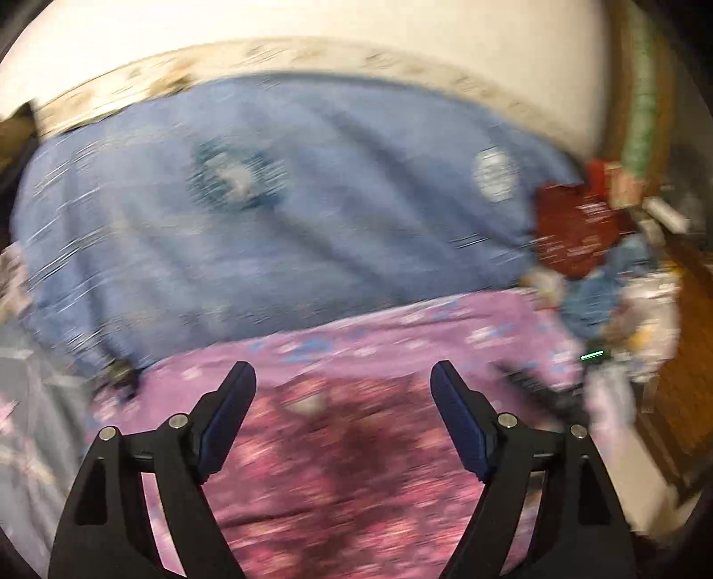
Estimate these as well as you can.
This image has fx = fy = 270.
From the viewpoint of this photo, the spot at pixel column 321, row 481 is 270 mm away.
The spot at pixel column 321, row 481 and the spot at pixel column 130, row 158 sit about 510 mm from each other.
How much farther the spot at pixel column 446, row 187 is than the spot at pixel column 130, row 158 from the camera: 173 mm.
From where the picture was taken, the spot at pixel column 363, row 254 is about 444 mm away.
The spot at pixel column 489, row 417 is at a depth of 75 mm.
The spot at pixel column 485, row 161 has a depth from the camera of 490 mm.
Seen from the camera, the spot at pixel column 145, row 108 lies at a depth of 279 mm.
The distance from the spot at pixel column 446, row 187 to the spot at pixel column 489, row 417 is 461 mm.
